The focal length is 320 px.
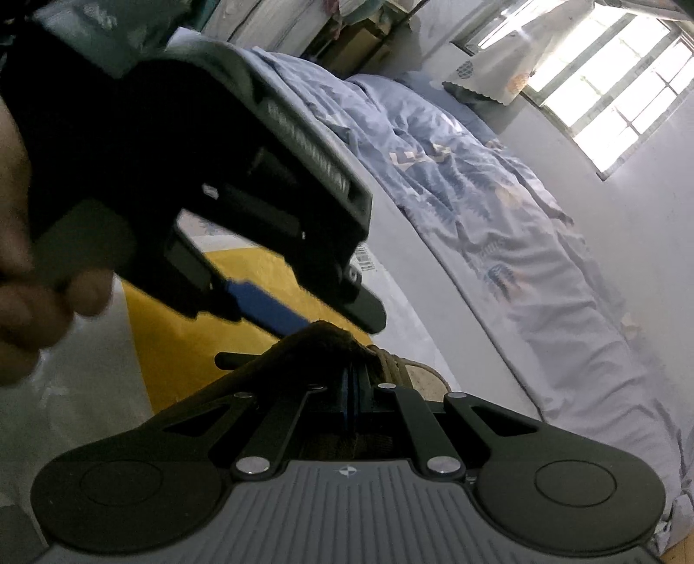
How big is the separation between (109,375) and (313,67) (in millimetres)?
1054

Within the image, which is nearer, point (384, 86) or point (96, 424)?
point (96, 424)

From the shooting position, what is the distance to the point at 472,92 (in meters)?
1.11

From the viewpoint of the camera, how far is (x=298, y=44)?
101.7 centimetres

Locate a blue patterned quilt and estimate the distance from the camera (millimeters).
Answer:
(477, 195), 750 millimeters

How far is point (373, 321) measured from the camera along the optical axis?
142 mm

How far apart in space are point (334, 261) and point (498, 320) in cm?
55.4

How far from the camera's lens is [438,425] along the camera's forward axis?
0.07 meters

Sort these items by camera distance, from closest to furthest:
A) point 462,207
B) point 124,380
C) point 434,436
point 434,436
point 124,380
point 462,207

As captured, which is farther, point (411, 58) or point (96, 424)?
point (411, 58)

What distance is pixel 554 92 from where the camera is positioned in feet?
3.29

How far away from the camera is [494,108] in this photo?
1111mm

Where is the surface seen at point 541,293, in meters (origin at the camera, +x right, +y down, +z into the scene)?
(0.462, -0.002, 0.672)

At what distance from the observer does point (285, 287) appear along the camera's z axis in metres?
0.26

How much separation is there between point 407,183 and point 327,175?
2.046ft

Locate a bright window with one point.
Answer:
[616, 96]

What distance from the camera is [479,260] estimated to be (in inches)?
26.54

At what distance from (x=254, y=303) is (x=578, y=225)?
4.223 feet

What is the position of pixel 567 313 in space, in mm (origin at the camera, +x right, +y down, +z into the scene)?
(538, 49, 655)
